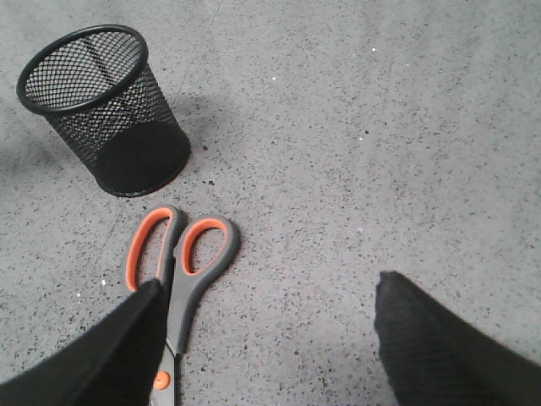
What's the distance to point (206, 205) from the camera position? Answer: Approx. 31.2 cm
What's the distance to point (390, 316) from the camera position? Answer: Approx. 10.3 cm
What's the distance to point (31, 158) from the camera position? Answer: Approx. 37.5 cm
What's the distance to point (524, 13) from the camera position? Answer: Approx. 37.9 cm
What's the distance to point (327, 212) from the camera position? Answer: Approx. 29.0 cm
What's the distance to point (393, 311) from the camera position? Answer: Approx. 10.0 cm
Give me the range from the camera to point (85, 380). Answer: Approx. 6.8 cm
